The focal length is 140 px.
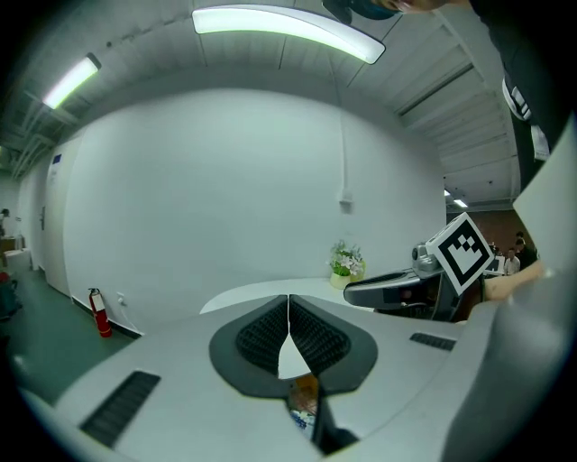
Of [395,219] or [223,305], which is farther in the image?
[395,219]

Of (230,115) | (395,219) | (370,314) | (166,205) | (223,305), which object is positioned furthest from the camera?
(395,219)

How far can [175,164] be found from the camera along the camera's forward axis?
736 mm

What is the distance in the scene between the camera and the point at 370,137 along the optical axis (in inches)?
39.96

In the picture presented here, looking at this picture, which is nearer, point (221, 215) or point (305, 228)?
point (221, 215)

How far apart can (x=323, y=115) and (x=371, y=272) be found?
1.387 meters

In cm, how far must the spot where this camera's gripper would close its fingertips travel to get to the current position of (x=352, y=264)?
73.0

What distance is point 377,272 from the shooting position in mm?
1019

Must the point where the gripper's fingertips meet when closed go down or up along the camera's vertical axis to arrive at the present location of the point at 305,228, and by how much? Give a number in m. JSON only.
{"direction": "up", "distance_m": 0.044}

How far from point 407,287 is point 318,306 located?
0.130 metres

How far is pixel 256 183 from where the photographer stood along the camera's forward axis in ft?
2.771

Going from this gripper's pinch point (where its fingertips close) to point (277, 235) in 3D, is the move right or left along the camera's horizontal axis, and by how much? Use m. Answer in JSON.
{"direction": "left", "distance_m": 0.065}

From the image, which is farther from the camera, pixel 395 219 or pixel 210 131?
pixel 395 219

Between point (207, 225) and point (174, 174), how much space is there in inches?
17.15

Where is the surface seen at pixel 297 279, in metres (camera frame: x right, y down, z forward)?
(0.079, 0.347, 0.875)

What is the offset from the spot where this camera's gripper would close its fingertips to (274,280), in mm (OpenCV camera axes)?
(-84, 296, 755)

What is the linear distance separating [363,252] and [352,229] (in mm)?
218

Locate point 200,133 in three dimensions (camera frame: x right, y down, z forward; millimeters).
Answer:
(-605, -662, 763)

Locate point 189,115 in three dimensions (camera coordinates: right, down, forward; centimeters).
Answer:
(-73.5, -85.2, 73.7)

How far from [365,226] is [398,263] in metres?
0.582

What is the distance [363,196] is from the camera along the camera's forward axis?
99.0 centimetres

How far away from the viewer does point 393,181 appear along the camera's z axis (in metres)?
1.057

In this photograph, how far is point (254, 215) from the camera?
0.845m

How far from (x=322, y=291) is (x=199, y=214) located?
0.870m

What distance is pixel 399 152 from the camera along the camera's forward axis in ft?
3.570

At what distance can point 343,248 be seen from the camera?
82.2cm

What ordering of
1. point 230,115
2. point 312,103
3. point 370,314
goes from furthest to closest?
point 312,103 > point 230,115 > point 370,314
